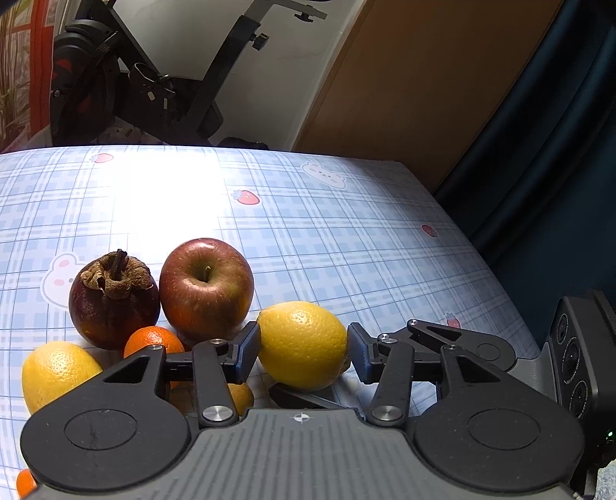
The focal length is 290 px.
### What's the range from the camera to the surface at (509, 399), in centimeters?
5.5 cm

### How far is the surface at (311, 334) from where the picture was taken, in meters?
0.138 m

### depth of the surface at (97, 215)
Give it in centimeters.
19.6 cm

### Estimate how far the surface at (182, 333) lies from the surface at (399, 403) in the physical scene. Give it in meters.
0.128 m

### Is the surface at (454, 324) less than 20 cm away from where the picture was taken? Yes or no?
no

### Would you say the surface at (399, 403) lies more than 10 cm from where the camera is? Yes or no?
no

